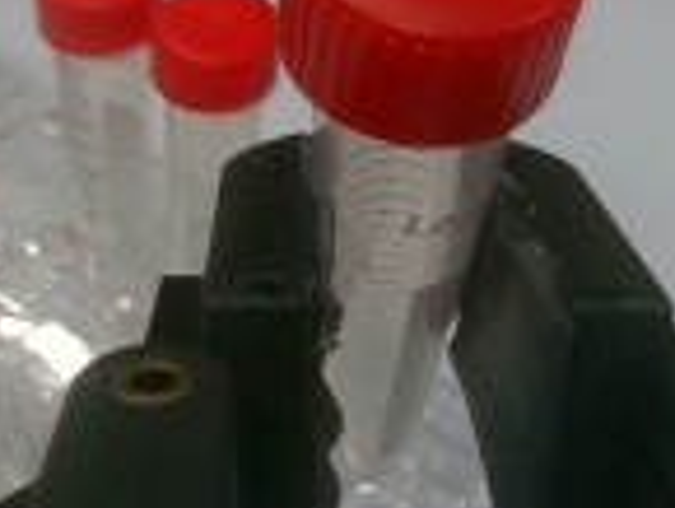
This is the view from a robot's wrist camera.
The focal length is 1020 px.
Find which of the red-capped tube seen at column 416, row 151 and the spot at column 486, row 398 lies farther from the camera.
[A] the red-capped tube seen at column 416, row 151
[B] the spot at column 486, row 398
B
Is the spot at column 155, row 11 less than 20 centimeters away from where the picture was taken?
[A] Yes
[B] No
A
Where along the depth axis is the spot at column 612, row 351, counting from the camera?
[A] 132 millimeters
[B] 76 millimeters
B
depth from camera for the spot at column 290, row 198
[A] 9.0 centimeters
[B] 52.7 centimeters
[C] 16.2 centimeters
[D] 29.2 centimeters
A
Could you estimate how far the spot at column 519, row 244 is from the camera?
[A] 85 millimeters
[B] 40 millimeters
A
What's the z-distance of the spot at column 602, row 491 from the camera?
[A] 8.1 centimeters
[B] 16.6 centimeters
A
